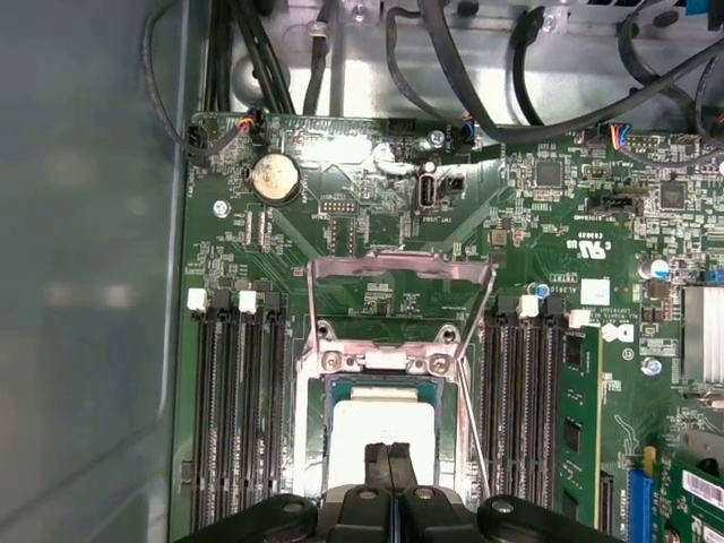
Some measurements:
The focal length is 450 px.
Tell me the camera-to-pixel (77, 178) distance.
0.124 metres

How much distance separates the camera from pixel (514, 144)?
0.204 metres

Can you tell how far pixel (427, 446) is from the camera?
0.188 metres

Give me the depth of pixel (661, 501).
0.183 metres

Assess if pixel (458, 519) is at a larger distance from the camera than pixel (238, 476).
nope

